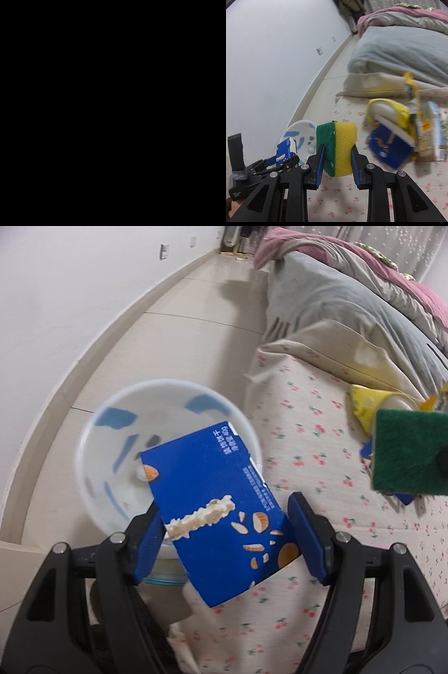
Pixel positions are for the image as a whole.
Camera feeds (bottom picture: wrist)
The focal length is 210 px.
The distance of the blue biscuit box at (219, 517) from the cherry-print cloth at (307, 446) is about 5.8 inches.
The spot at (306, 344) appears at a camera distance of 10.0 inches.
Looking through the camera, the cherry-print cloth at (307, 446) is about 8.2 inches away.
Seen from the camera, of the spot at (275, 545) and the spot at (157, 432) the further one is the spot at (157, 432).
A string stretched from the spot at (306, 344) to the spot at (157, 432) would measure 9.9 inches.
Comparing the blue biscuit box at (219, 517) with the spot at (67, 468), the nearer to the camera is the blue biscuit box at (219, 517).
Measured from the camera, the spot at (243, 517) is 3.9 inches away.
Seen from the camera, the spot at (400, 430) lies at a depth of 4.1 inches.
